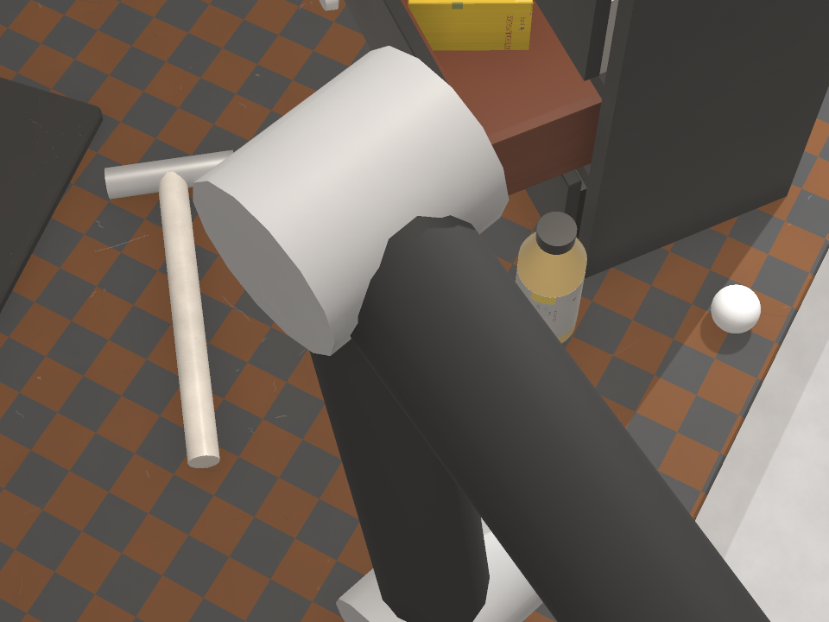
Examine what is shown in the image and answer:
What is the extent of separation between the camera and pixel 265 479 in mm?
1258

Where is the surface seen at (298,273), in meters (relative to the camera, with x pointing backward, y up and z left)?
(-0.659, 0.015, 0.048)

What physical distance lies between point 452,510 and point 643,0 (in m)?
0.351

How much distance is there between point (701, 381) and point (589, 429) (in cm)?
64.7

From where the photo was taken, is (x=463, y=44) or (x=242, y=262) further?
(x=463, y=44)

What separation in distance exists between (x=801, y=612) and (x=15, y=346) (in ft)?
3.889

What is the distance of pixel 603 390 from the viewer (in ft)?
4.236

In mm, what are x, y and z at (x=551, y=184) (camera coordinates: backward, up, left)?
(-1283, 101, -110)

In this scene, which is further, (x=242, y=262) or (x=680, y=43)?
(x=680, y=43)

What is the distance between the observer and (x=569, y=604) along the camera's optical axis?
2.174 feet

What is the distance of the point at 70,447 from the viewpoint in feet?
4.170

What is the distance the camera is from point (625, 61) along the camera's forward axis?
1071 mm

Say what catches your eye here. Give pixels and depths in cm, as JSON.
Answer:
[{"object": "ball", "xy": [736, 308], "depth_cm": 128.3}, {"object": "bottle", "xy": [553, 272], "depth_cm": 121.0}]

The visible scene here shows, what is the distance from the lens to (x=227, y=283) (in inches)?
52.70

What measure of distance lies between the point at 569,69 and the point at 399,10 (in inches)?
6.52

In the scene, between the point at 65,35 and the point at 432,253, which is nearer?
the point at 432,253

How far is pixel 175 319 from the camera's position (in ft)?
4.263

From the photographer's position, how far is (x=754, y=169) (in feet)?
4.270
